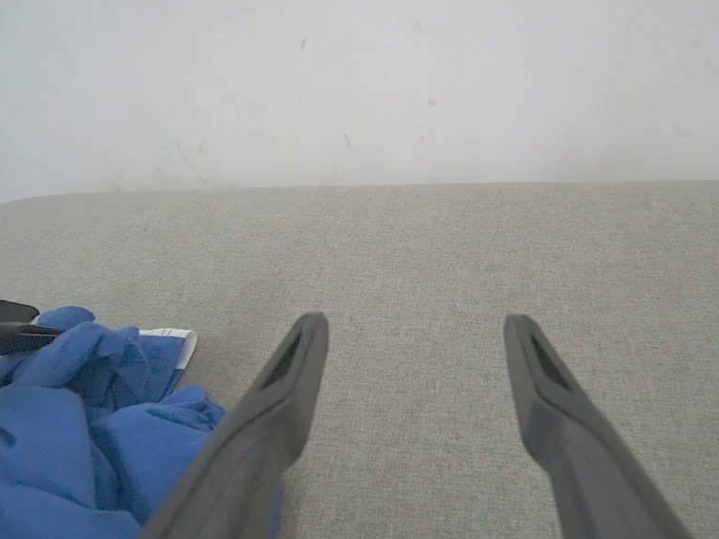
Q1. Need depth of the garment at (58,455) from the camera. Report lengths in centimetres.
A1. In camera coordinates, the garment at (58,455) has a depth of 21.9 cm.

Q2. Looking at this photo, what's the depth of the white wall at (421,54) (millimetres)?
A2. From the viewpoint of this photo, the white wall at (421,54) is 552 mm away.

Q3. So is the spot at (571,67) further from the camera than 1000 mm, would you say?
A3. no

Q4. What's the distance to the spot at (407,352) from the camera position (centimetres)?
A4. The range from the camera to the spot at (407,352) is 31.2 cm.

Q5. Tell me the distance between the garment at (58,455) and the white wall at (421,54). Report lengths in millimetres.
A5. The actual distance between the garment at (58,455) and the white wall at (421,54) is close to 523 mm.

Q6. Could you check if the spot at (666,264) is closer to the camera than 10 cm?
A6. no

